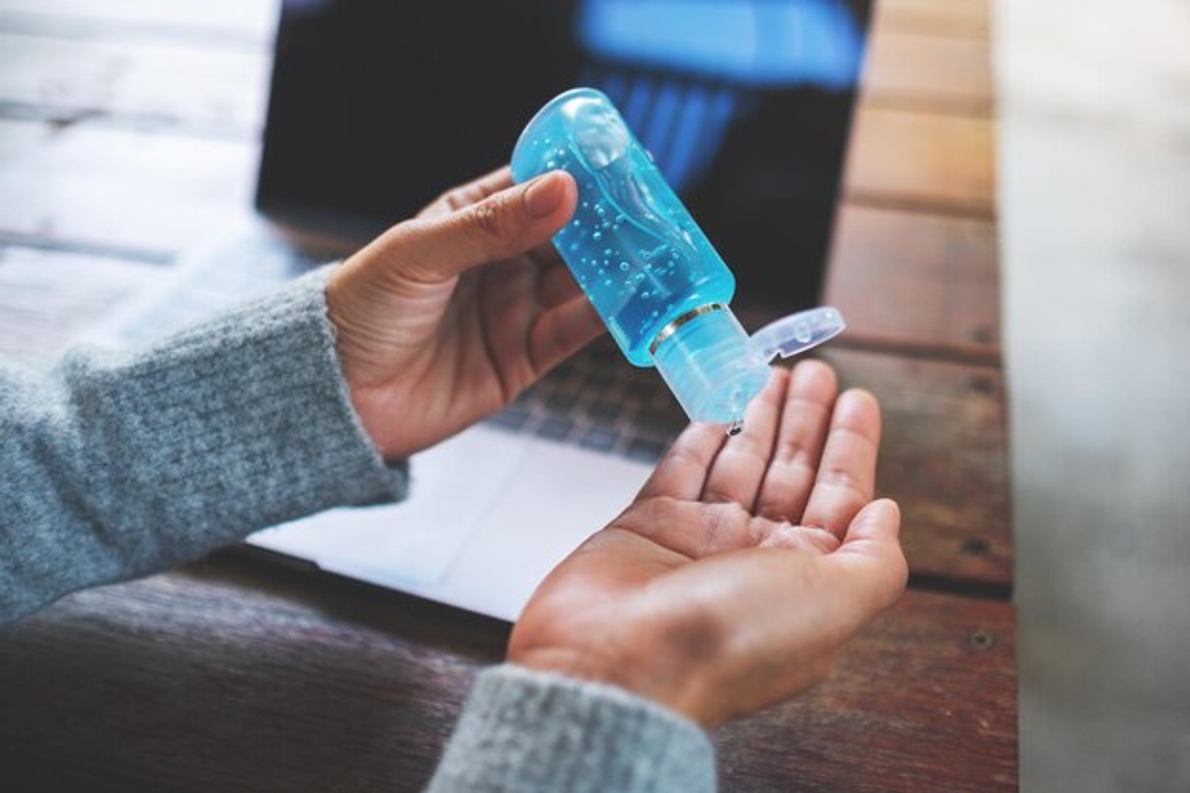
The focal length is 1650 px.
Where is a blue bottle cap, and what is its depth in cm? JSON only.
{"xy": [730, 358], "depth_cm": 47.0}
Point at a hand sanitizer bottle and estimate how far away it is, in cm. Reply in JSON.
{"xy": [656, 263], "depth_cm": 48.4}
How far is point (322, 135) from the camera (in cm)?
65.9
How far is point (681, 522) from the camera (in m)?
0.493
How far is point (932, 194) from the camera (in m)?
0.713
